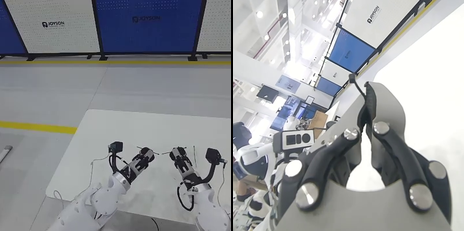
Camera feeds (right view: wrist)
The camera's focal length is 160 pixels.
Operator: Find the real distance, not the image one, between point (401, 4) and point (381, 7). Measure in centimetres. Just the number.
Robot: 32
Operator: Is point (401, 4) farther from the camera than point (368, 61), or is it the other way around?
Robot: point (368, 61)
Operator: depth from camera for point (417, 69)
Measure in centimetres. Just the number.
Robot: 39
Operator: Range to point (353, 124) in centimetres? Just the number.
Robot: 10
Operator: camera distance: point (381, 7) less than point (322, 27)?
Robot: yep
Operator: How far into the scene is point (333, 98), counting from the camera in centimetres? Just the number.
Robot: 523
